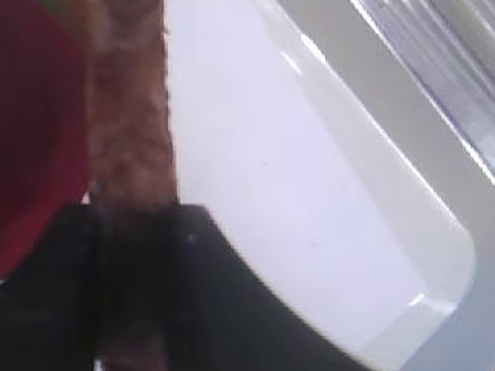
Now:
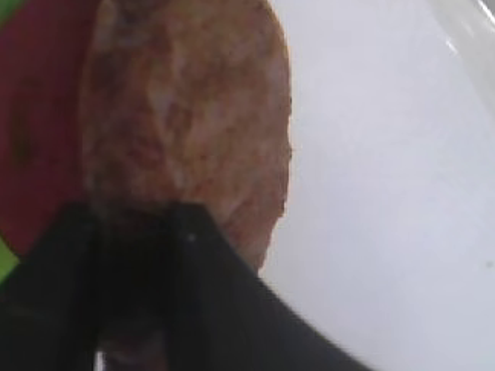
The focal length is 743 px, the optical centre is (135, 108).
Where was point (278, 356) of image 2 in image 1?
on the gripper
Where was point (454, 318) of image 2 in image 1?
[294, 299]
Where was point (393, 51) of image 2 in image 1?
[220, 39]
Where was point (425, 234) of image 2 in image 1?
[261, 218]
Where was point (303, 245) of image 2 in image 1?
hidden
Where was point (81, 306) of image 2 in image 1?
on the gripper
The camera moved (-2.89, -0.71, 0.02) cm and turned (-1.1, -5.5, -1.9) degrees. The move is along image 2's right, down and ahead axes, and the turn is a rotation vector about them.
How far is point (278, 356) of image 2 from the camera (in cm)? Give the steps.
Same point in image 1: it moves with the camera, so can't triangulate
Depth by eye ≈ 7.4 cm
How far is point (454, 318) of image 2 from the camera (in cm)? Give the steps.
Same point in image 1: (294, 299)
Lens distortion: small
Corrected for the turn = (294, 299) rotated by (1.1, 5.5, 1.9) degrees = (363, 295)
Shift in x = 363 − 454 = -91 px
Pixels from centre = 363 − 135 = 228 px
Depth = (focal length × move right − pixels from centre × move ahead) / shift = (743 × (-2.89) − 228 × 0.02) / (-91) = (-2147.27 − 4.56) / (-91) = -2151.83 / (-91) = 23.6 cm
